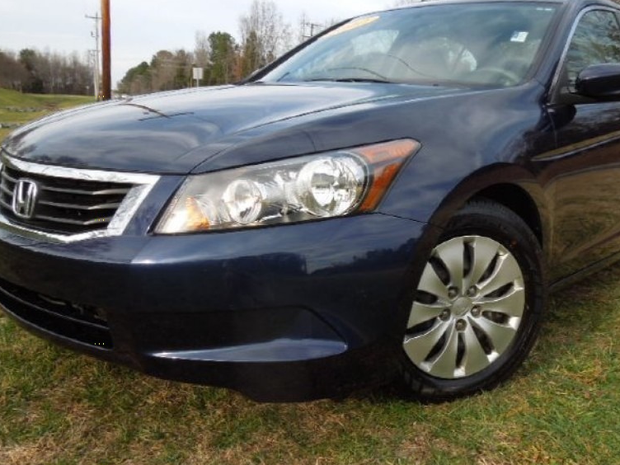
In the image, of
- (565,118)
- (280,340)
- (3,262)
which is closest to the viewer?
(280,340)

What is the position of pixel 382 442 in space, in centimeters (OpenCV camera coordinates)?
(22, 64, 188)

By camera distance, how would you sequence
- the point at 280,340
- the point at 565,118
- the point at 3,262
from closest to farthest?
1. the point at 280,340
2. the point at 3,262
3. the point at 565,118

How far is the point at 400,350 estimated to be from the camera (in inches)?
72.8

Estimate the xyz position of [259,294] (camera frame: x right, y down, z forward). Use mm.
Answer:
(-129, 160, 1619)

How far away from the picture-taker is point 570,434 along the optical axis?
1.91m

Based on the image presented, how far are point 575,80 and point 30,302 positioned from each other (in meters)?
2.18

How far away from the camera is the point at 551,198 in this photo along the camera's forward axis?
91.4 inches

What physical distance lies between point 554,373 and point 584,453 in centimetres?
54

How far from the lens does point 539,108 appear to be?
7.59ft

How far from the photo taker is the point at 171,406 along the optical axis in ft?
6.96

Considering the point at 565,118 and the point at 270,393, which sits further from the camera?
the point at 565,118

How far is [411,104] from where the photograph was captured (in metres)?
1.98

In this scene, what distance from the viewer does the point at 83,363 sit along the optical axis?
2419 millimetres

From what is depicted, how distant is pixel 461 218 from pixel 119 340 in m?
1.07

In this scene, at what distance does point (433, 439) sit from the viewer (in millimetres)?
1888

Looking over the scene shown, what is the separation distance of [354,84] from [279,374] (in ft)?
4.39

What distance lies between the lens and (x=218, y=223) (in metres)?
1.65

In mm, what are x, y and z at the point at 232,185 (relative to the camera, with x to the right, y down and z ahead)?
(-201, -122, 1675)

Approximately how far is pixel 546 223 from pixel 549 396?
2.09 feet

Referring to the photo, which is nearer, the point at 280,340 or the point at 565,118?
the point at 280,340

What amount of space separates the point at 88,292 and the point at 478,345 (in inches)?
49.0

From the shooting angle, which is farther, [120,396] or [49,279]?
[120,396]
